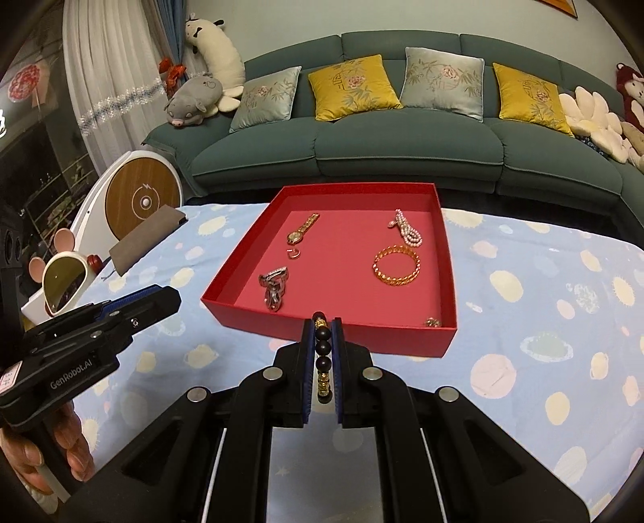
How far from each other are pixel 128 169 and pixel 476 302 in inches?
50.76

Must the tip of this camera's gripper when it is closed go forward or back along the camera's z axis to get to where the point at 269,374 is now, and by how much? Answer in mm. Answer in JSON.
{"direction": "back", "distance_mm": 53}

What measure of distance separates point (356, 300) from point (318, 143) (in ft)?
2.57

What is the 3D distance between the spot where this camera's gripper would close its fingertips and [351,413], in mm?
66

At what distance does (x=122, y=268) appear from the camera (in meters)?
0.40

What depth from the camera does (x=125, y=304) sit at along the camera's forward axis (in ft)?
0.36

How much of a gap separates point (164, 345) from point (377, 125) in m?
0.94

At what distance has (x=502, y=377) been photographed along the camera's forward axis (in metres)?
0.16

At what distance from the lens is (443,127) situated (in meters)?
0.73

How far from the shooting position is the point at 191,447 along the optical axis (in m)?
0.04

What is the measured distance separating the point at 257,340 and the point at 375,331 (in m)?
0.13

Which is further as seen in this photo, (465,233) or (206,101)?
(206,101)

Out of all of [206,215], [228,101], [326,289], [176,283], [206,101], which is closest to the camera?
[326,289]

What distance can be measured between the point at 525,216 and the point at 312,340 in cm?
122.0

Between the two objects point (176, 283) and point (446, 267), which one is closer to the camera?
point (446, 267)

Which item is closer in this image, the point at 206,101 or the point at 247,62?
the point at 206,101

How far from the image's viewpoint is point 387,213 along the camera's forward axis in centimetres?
36.7

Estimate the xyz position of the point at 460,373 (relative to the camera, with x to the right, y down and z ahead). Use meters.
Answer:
(0.121, 0.098, 0.177)

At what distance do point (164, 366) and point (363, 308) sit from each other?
24.3 cm

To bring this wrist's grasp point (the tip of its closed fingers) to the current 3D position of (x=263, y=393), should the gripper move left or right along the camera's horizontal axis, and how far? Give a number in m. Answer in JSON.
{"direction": "left", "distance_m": 0.019}

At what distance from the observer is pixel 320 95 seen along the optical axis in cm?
105.3

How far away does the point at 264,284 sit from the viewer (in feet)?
0.97

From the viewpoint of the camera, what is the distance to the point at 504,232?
286 mm

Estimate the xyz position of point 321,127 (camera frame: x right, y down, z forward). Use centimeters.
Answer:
(-0.4, -56.6, 94.2)

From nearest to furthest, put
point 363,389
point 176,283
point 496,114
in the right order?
point 363,389
point 176,283
point 496,114

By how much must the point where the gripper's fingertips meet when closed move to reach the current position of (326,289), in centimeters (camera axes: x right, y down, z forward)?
(0.3, -0.4, 15.0)

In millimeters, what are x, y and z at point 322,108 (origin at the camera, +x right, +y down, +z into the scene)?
(2, -744, 1046)
